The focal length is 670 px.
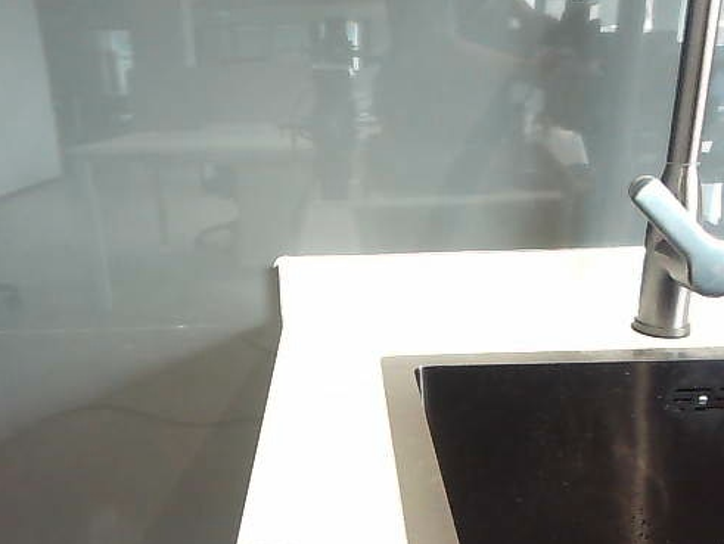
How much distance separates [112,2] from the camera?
0.556 meters

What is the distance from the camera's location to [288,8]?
568 millimetres

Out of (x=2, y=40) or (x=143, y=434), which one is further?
(x=143, y=434)

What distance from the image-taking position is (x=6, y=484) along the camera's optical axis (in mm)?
656

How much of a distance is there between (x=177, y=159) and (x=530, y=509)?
0.417 metres

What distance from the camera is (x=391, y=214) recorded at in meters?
0.622

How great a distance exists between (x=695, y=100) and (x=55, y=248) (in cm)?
54.6

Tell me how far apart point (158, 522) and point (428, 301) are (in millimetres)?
363

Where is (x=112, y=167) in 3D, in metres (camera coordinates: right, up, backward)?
(-0.220, 0.092, -0.589)

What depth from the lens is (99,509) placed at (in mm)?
670

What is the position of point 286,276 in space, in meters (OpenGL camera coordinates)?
(-0.070, -0.004, -0.616)

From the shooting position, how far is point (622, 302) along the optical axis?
2.064 ft

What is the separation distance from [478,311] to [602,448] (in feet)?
0.548

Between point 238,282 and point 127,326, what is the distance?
0.374ft

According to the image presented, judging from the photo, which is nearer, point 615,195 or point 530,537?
point 530,537

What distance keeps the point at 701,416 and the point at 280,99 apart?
0.424 metres

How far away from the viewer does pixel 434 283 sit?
625 millimetres

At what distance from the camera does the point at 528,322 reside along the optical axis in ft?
1.996

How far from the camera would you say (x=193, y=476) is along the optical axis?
66.9 centimetres

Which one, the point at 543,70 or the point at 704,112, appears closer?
the point at 704,112

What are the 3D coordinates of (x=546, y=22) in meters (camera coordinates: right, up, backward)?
(0.156, 0.211, -0.589)
